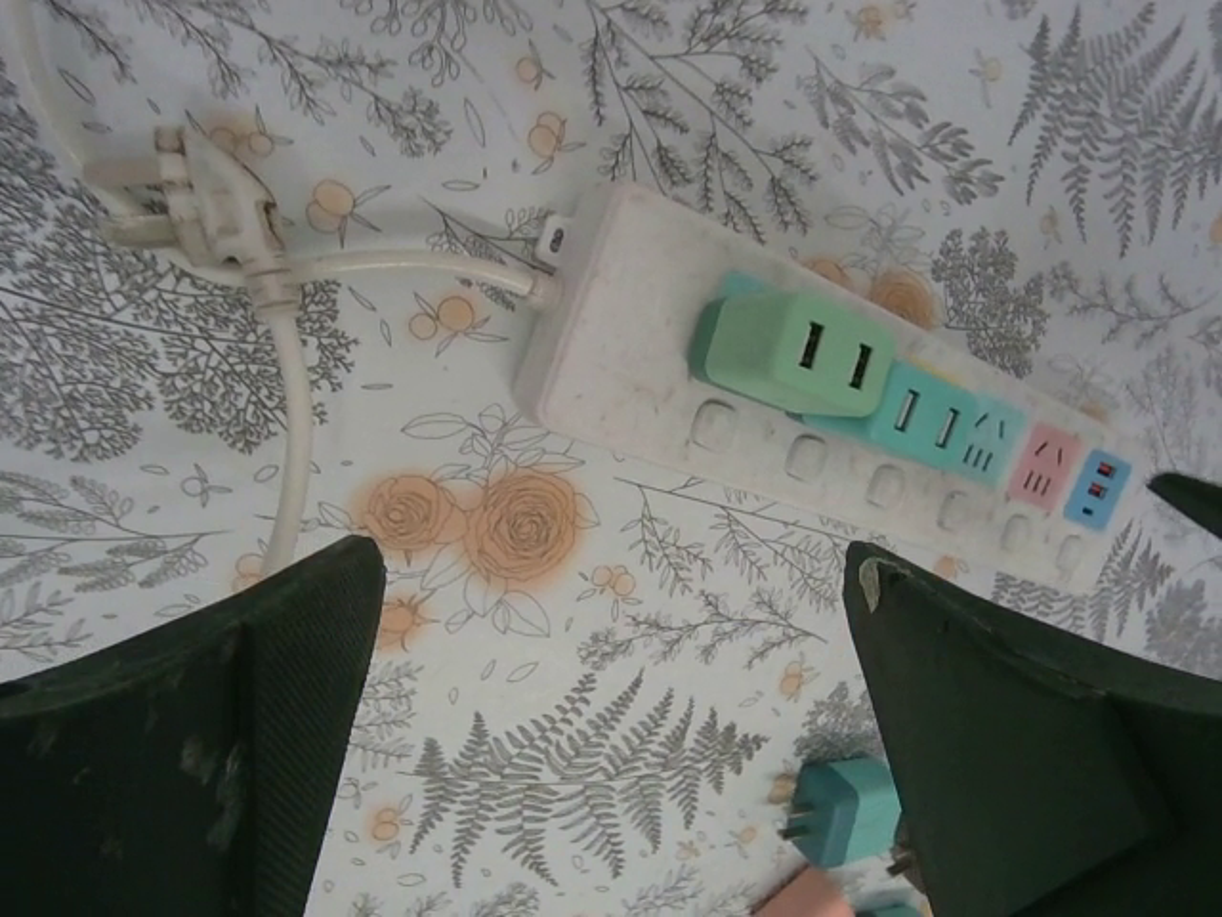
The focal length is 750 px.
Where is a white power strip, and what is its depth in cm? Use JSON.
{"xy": [642, 262], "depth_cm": 22.3}
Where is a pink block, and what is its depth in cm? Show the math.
Pixel: (1051, 457)
Endpoints: (1030, 503), (1060, 430)
Apparent size = √((1060 − 1030)² + (503 − 430)²) = 79 px
True size ≈ 3.3 cm
Distance = focal length × true size / apparent size = 750 × 3.3 / 79 = 31.3 cm
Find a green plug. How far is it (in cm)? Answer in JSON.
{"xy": [795, 352], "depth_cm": 19.7}
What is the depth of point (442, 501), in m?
0.251
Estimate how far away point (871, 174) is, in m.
0.284
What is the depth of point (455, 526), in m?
0.255
